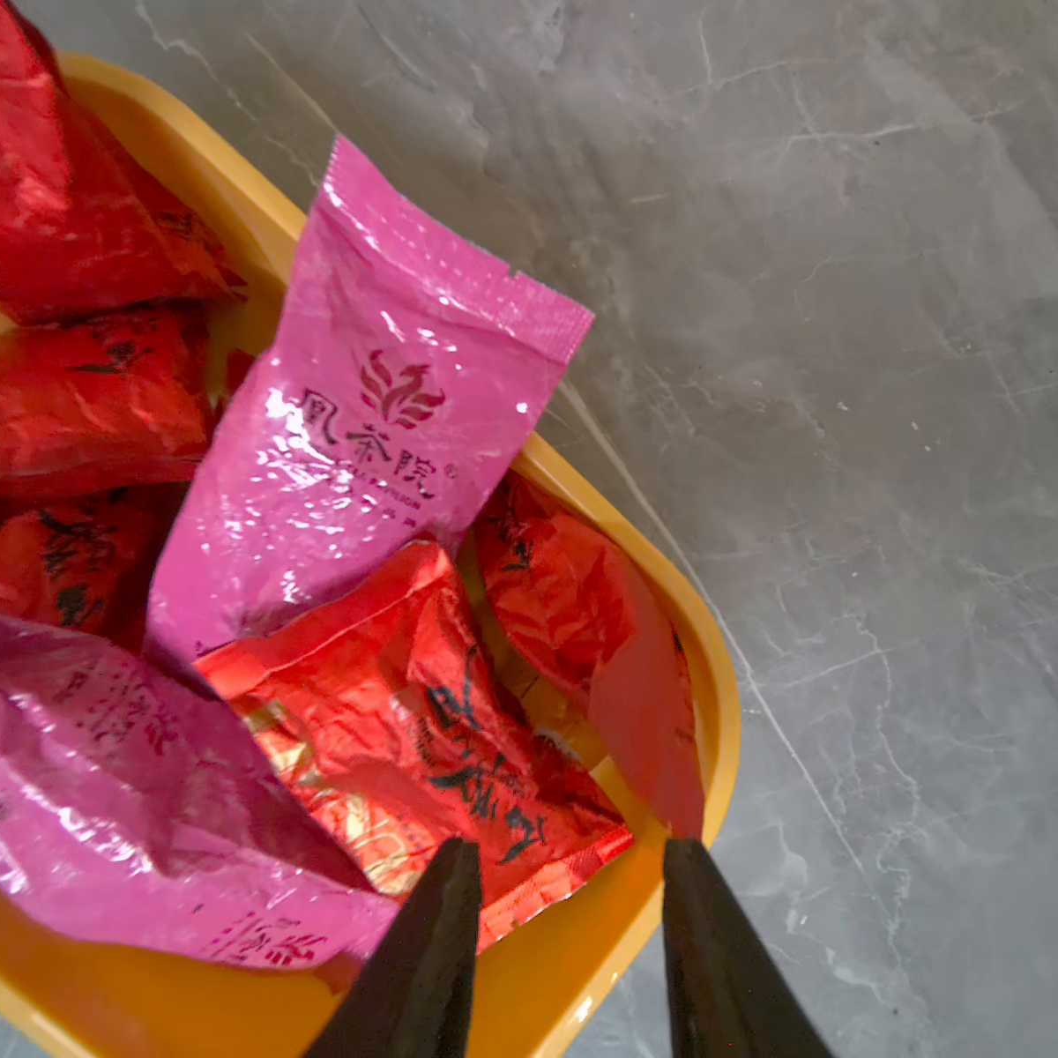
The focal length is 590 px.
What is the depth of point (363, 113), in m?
0.20
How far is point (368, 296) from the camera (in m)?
0.11
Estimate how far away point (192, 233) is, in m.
0.16
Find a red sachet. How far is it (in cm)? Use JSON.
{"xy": [394, 740], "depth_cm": 12.3}
